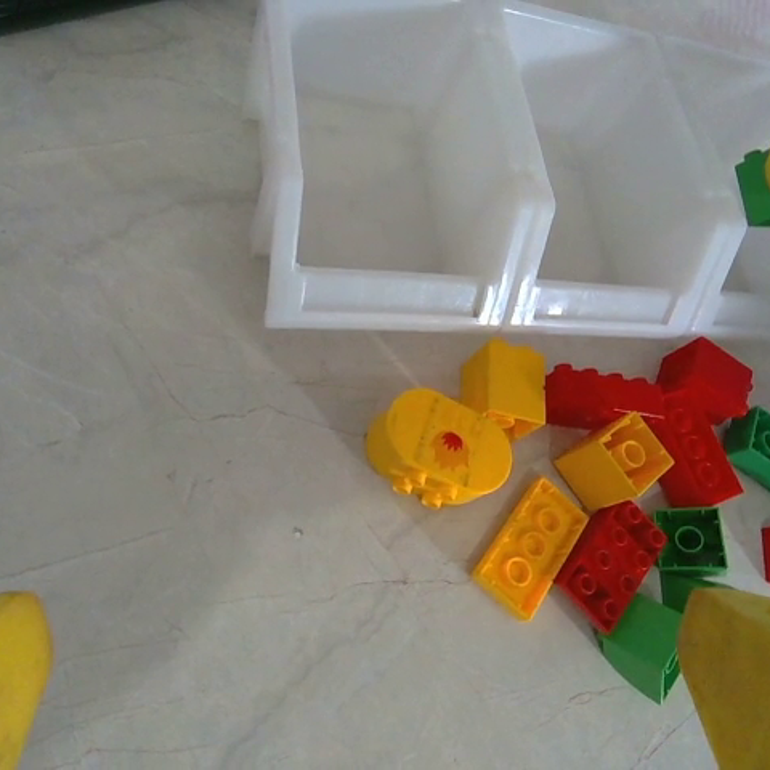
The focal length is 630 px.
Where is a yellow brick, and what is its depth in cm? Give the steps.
Location: (518, 568)
Opposite edges: (502, 529), (560, 567)
Size in the image = √((560 − 502)² + (567 − 529)²) = 69 px
Actual size ≈ 3.4 cm
Distance = focal length × actual size / size in the image = 630 × 3.4 / 69 = 31.0 cm
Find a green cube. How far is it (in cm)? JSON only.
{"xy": [764, 448], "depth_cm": 35.9}
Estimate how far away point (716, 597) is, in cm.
8.5
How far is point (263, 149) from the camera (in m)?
0.308
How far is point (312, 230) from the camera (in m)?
0.343
